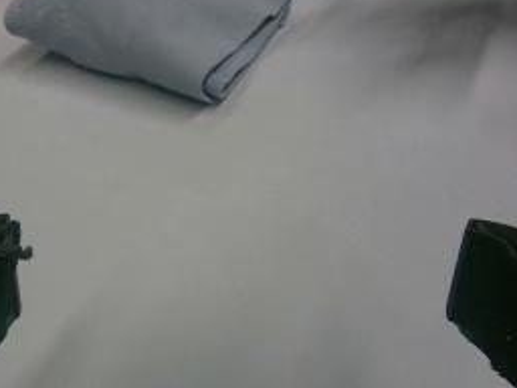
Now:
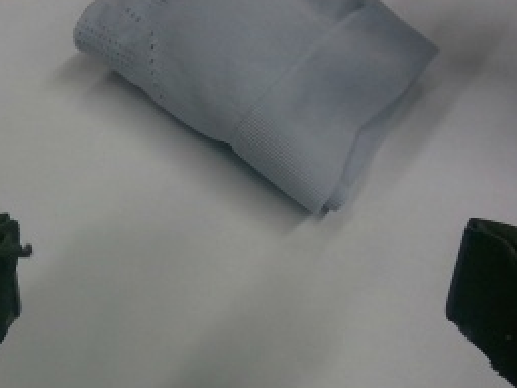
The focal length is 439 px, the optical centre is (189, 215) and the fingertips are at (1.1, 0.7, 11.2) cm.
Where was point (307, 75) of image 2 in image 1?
[182, 6]
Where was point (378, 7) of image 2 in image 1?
out of view
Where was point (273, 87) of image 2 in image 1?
[153, 13]
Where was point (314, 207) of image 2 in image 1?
[199, 93]
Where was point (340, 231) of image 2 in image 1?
[230, 116]
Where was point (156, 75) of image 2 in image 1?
[66, 31]
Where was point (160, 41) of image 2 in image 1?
[65, 5]
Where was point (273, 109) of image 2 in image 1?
[154, 27]
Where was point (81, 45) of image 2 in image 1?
[11, 27]
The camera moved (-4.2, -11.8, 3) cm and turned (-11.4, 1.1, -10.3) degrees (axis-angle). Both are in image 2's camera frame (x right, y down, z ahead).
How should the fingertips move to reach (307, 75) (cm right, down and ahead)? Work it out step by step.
Same point in image 1: (182, 6)
Lens distortion: small
Without the rotation = (182, 6) rotated by (11.4, -1.1, 10.3) degrees = (223, -112)
Parallax in y = -112 - 75 = -187 px
Pixels from centre = -112 - 215 = -327 px
Depth = (focal length · move down - pixels from centre · move ahead) / parallax = (439 · (-11.8) - (-327) · 3) / (-187) = (-5180.2 - (-981)) / (-187) = -4199.2 / (-187) = 22.5 cm
Right of the camera = (x - centre x) · depth / focal length = (307 - 189) · 22.5 / 439 = 6.0 cm
Down from the camera = (y - centre y) · depth / focal length = (75 - 215) · 22.5 / 439 = -7.2 cm
Offset = (right, down, depth) - fingertips = (6.0, -7.2, 22.5) - (1.1, 0.7, 11.2) = (4.9, -7.9, 11.3) cm
Between the fingers? no
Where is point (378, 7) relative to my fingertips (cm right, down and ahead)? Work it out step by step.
Same point in image 1: out of view, so can't triangulate
Estimated depth ≈ 26.3 cm
Right of the camera ≈ 11.4 cm
Down from the camera ≈ -12.6 cm
Offset = (right, down, depth) - fingertips = (11.4, -12.6, 26.3) - (1.1, 0.7, 11.2) = (10.3, -13.3, 15.1) cm
Between the fingers? no
